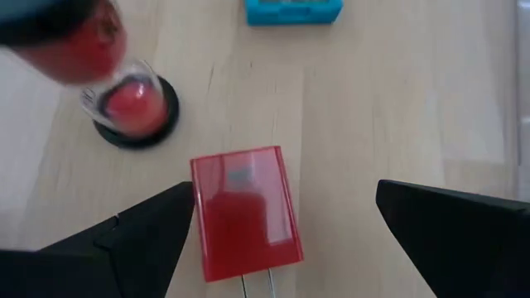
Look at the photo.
Q1. How far forward along the gripper's axis does the red plug block at (244,210) sit relative to the gripper's fingertips?
A1. 9 mm

Q2. In the tool frame, what is the left/right and up/down move toward the red plug block at (244,210)?
A2. Left: 19 mm, down: 14 mm

